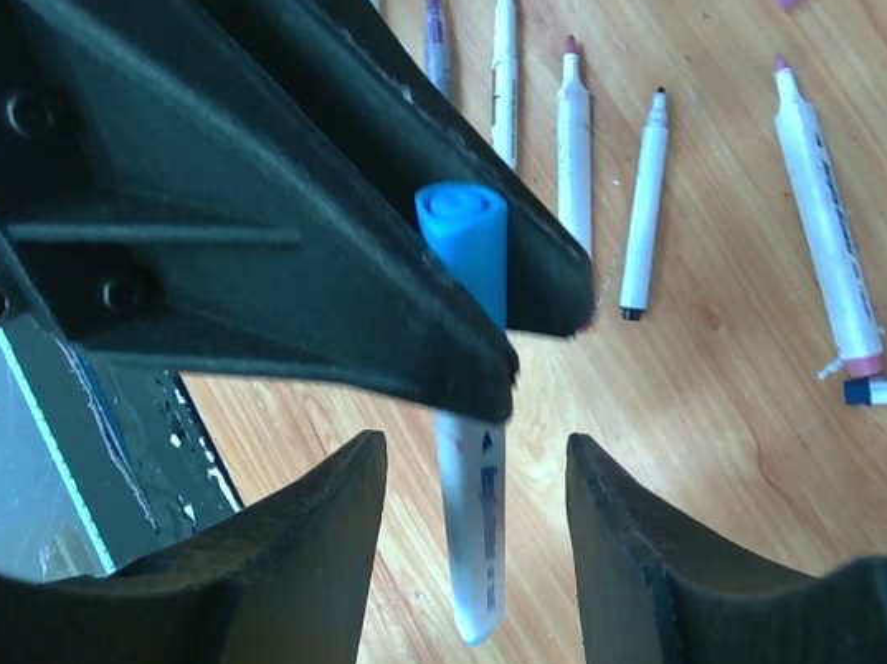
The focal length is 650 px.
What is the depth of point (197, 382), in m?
0.36
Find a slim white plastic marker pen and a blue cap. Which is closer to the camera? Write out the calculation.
Slim white plastic marker pen: at (813, 180), depth ≈ 21.1 cm
Blue cap: at (461, 213), depth ≈ 8.7 cm
Depths: 8.7 < 21.1
Closer to the camera: blue cap
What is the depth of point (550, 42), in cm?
25.3
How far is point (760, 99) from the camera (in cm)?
22.4
